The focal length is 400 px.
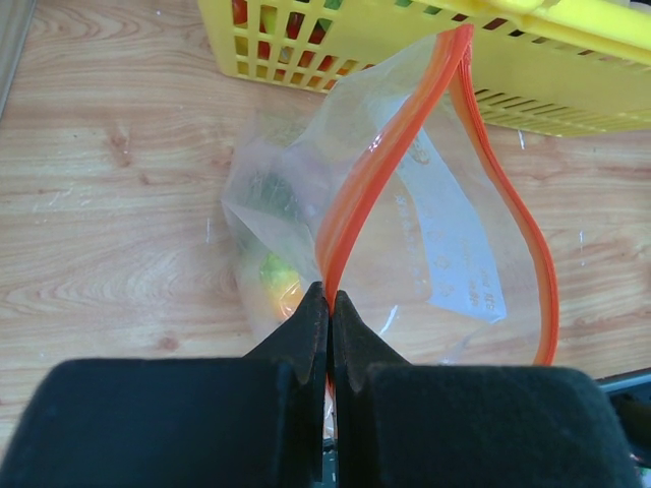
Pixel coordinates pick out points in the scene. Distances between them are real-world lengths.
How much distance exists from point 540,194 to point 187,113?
1.253 feet

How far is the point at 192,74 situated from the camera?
33.9 cm

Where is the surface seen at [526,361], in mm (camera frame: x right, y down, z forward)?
(225, 132, 455)

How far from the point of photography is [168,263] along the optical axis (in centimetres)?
34.2

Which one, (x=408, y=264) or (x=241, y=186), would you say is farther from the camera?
(x=408, y=264)

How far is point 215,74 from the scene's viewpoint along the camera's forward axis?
1.130 feet

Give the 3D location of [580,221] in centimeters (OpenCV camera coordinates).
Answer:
(29.6, -3.1, 46.8)

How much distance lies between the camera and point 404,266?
15.94 inches

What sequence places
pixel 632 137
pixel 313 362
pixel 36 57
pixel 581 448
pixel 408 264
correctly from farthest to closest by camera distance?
pixel 632 137 > pixel 408 264 > pixel 36 57 > pixel 313 362 > pixel 581 448

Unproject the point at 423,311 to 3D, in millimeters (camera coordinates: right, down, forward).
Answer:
(96, 67, 414)

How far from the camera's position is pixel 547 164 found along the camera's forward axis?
450mm

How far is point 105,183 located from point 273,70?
0.544 feet

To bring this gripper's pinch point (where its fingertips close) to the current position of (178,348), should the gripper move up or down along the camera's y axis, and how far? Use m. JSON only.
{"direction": "down", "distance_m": 0.070}

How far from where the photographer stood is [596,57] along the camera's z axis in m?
0.22

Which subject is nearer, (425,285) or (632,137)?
(425,285)

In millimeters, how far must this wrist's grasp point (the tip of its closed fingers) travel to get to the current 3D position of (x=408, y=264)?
268

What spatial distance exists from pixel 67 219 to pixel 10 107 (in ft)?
0.31

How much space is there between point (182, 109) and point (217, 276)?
14.7cm

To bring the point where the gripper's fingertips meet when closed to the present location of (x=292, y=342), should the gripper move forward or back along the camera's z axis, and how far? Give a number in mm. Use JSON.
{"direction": "back", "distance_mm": 57}

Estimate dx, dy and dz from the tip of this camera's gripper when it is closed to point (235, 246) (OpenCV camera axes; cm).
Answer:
(-8.6, -1.9, 20.7)

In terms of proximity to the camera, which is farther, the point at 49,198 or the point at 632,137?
the point at 632,137

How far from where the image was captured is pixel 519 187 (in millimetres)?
440

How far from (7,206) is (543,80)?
0.41 m

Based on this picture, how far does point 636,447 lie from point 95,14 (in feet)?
2.26

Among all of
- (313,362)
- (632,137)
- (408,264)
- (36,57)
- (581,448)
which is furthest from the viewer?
(632,137)

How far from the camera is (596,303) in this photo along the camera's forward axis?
1.581 ft

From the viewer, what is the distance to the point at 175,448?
0.099ft
